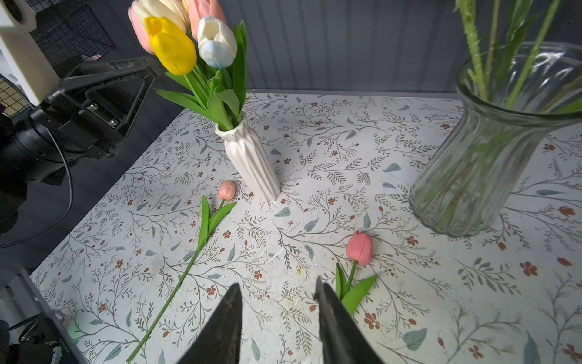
[INFO] L/R offset from the gripper to the white vase: left 6.2 cm
[INFO] the pink tulip at pixel 358,249 lateral position vs fingertips: right 11.0 cm
[INFO] the white vase forward separation from fingertips along the tool axis: 24.0 cm
